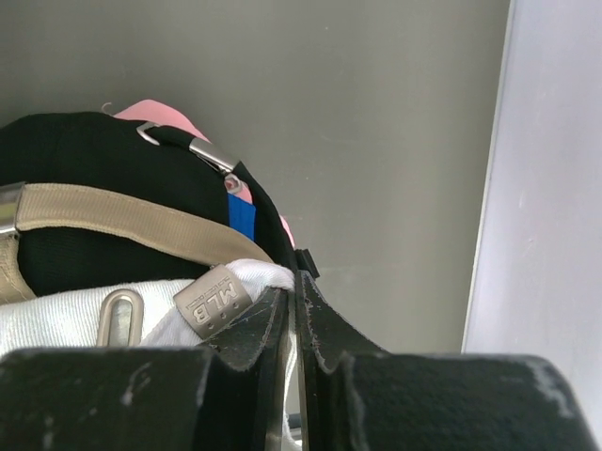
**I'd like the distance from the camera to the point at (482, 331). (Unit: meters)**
0.463

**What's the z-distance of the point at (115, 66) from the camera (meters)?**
0.300

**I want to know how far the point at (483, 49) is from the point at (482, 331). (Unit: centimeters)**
32.9

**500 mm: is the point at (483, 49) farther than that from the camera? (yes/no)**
No

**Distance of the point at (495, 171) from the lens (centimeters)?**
41.4

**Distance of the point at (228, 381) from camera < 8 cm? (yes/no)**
Yes

